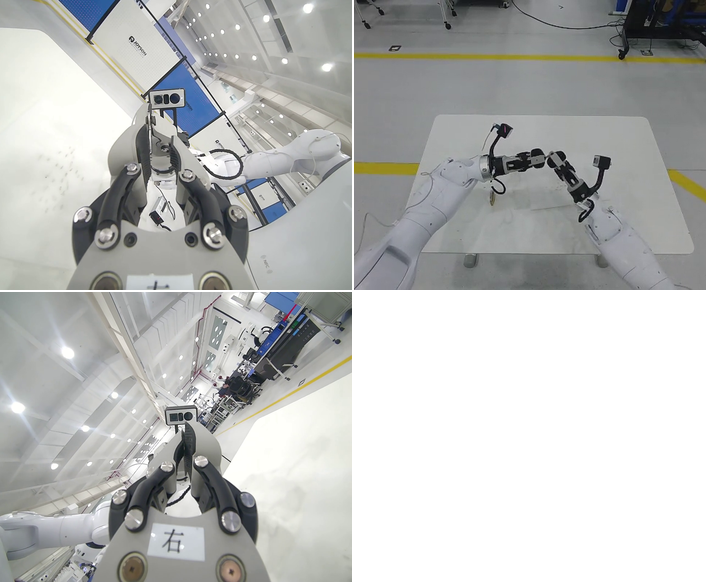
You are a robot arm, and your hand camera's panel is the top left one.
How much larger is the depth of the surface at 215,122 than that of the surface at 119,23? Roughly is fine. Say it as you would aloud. one hundred sixteen centimetres
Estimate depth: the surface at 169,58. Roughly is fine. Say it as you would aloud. two hundred fifty-nine centimetres
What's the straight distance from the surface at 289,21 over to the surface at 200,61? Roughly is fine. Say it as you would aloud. six hundred nineteen centimetres
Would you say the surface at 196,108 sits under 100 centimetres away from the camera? no
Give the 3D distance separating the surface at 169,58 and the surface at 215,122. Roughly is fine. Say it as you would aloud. one hundred sixty-nine centimetres
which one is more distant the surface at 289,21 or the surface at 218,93 the surface at 218,93
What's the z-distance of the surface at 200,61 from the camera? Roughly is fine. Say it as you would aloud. one thousand one hundred twenty-nine centimetres
